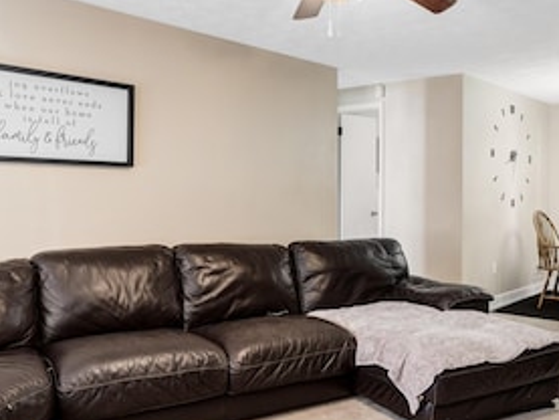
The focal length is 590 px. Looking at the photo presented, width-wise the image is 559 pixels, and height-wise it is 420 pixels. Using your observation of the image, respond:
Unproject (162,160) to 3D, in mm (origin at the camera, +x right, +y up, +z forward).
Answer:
(-724, 313, 3799)

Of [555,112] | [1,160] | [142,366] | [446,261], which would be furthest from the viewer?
[555,112]

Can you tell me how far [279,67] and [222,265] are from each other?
1720 millimetres

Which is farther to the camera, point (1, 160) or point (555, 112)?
point (555, 112)

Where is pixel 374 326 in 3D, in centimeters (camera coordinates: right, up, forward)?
(52, -62, 319)

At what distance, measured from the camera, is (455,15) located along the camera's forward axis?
3464mm

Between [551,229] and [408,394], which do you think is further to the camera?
[551,229]

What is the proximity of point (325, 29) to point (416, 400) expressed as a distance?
91.6 inches

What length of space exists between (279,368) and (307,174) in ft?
6.68

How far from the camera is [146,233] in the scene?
147 inches

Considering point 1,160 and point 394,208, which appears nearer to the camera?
point 1,160

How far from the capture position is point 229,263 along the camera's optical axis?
3503 mm

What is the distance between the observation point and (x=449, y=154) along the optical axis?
5.26 metres

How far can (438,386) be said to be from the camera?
2663 millimetres

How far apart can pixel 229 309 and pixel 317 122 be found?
75.0 inches

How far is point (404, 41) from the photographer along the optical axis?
161 inches

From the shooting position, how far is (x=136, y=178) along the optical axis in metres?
3.68

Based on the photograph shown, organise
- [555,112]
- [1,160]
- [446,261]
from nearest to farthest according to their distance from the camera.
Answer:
1. [1,160]
2. [446,261]
3. [555,112]

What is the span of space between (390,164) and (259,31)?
2.41 meters

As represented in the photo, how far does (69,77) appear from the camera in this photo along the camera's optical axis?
132 inches

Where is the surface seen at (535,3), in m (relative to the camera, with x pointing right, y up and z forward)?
(1.42, 1.15, 3.18)

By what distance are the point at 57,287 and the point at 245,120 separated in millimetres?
1805

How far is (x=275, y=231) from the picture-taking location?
14.6 ft
